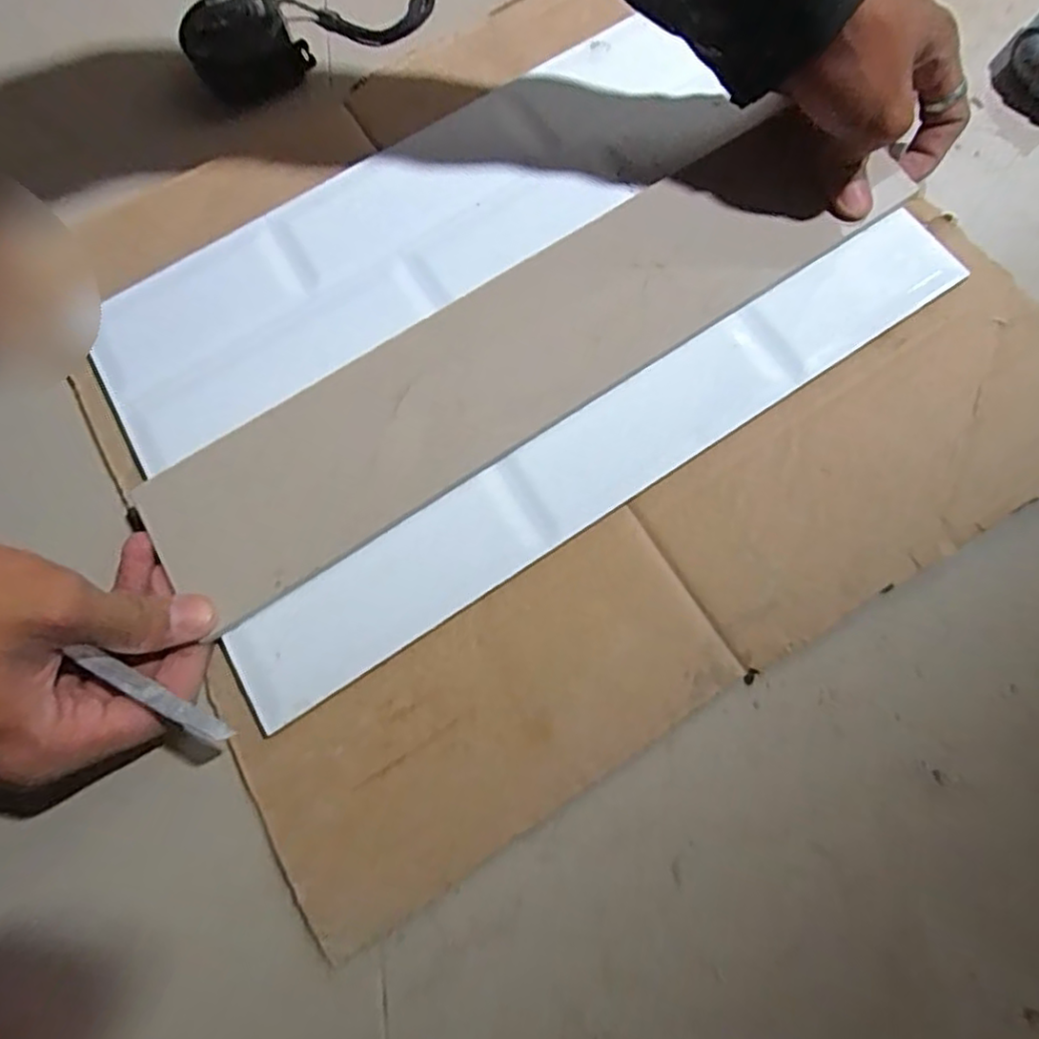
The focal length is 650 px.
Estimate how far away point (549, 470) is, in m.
0.314
